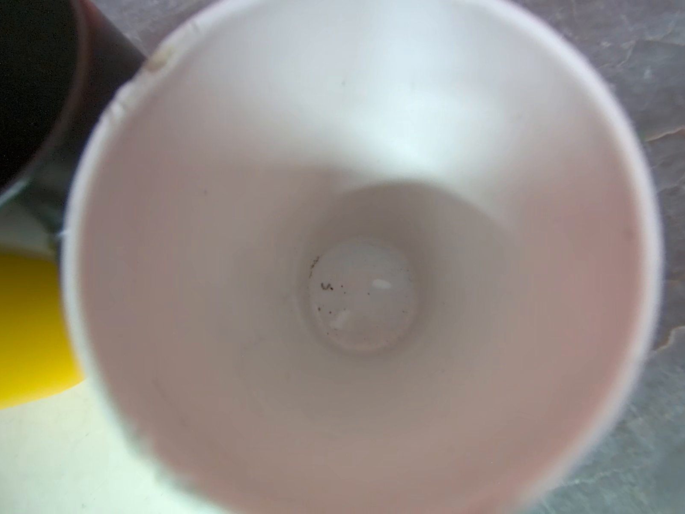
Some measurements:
Query: Depth of pixel (x=369, y=82) from the viewer in cm? Just the number.
Result: 5.6
Query: Depth of pixel (x=609, y=471) from the viewer in cm? Just the number.
Result: 12.5
Query: Is the camera more than 2 centimeters away from pixel (x=501, y=112)? Yes or no?
Result: Yes.
